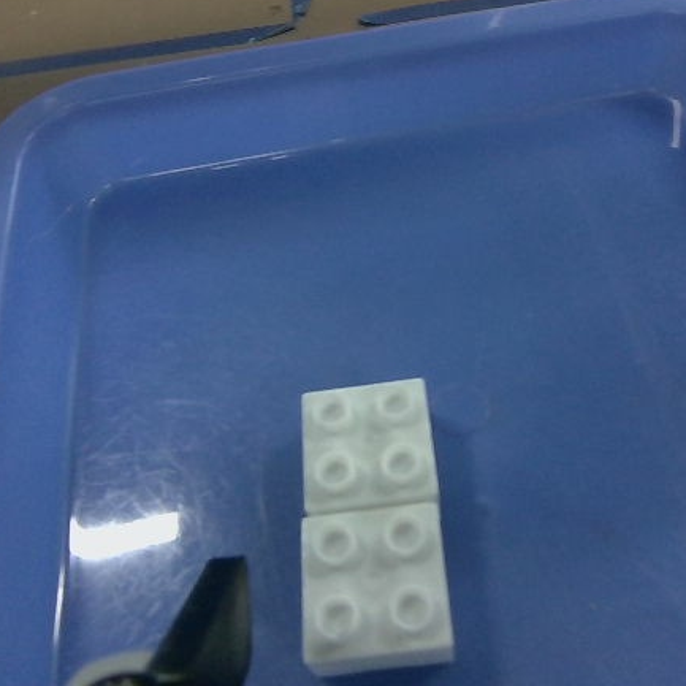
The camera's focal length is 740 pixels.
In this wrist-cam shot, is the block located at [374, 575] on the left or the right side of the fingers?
Left.
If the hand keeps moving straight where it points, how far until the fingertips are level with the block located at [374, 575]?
Roughly 0.006m.
